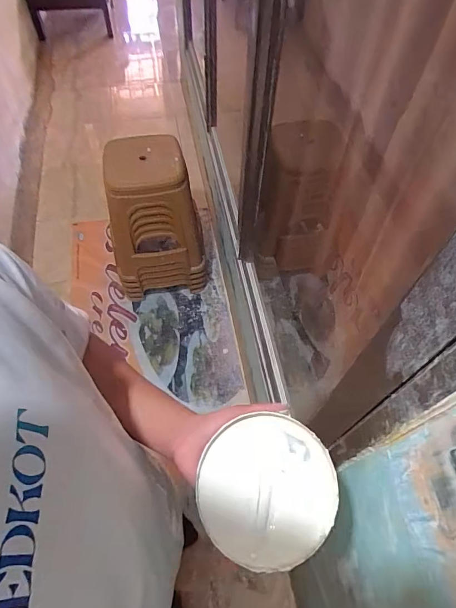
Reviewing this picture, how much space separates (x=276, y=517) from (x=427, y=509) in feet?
0.51

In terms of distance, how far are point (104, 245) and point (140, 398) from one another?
1444 mm

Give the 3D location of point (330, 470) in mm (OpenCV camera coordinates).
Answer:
(113, 183, 429)

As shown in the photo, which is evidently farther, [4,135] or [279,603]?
[4,135]

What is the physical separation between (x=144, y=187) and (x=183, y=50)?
1.11 meters

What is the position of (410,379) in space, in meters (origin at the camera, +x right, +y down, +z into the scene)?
(0.192, 0.079, 0.410)

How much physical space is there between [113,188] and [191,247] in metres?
0.35

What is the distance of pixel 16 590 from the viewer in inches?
8.77

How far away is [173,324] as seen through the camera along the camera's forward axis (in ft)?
5.36

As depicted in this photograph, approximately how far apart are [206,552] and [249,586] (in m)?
0.16

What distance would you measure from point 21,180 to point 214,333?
1.32 m

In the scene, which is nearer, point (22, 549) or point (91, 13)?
point (22, 549)

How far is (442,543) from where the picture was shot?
0.38 meters

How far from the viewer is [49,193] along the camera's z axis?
6.466 ft

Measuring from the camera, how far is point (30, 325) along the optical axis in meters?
0.30

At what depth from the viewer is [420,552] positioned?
1.378 feet

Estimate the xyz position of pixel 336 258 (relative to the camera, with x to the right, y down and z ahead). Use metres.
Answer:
(0.477, -0.199, 1.711)

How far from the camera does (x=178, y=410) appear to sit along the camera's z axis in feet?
1.51

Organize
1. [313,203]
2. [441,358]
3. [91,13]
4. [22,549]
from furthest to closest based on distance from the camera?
[91,13]
[313,203]
[441,358]
[22,549]

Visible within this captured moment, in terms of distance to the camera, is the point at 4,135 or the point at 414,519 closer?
the point at 414,519

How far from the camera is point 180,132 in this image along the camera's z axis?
2.31 metres

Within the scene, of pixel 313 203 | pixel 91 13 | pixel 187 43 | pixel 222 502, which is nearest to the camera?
pixel 222 502

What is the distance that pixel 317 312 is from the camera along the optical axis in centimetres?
161.0
